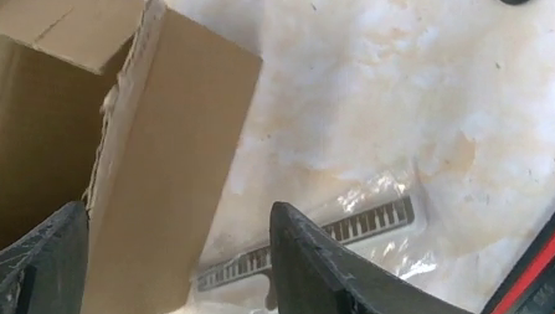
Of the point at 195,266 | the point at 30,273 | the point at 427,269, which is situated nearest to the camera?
the point at 30,273

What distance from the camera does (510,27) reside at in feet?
0.915

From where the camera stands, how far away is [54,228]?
11.6 centimetres

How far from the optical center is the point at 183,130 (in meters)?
0.283

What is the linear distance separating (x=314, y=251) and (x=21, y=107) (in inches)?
8.36

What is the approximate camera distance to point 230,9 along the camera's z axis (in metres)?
0.371

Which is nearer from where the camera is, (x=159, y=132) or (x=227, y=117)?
(x=159, y=132)

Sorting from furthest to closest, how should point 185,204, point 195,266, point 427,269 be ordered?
1. point 195,266
2. point 185,204
3. point 427,269

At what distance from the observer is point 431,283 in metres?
0.284

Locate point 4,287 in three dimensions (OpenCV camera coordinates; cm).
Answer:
(-4.3, 2.1, 8.0)

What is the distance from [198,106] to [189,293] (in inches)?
5.07

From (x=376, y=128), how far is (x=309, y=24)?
8.1 cm

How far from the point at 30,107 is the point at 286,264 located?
7.89 inches

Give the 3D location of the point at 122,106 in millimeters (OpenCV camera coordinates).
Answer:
(-68, -22, 228)

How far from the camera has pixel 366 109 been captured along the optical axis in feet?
1.024

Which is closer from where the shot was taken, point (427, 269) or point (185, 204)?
point (427, 269)

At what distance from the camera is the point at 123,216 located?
0.845 feet

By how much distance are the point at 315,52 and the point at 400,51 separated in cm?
5.1

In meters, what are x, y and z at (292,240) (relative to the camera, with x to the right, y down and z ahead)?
(0.003, 0.019, 0.126)

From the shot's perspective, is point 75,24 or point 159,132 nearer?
point 75,24

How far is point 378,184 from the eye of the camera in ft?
0.997

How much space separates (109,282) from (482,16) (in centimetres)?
23.1

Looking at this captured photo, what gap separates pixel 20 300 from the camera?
0.275 ft
